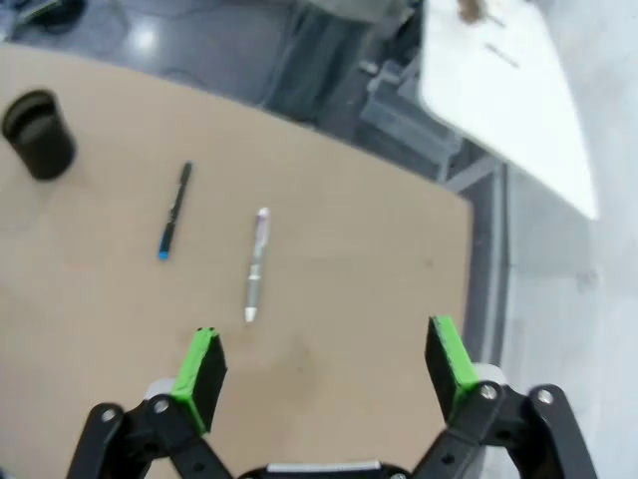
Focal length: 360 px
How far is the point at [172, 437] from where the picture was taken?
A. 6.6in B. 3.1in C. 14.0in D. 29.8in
B
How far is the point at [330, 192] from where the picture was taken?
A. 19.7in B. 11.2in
A
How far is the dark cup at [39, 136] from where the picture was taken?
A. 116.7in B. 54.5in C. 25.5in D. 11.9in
D
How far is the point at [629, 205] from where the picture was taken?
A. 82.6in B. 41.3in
B
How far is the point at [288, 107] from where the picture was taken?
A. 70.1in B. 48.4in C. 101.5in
B
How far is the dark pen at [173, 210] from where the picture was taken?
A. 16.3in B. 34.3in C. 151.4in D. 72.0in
A
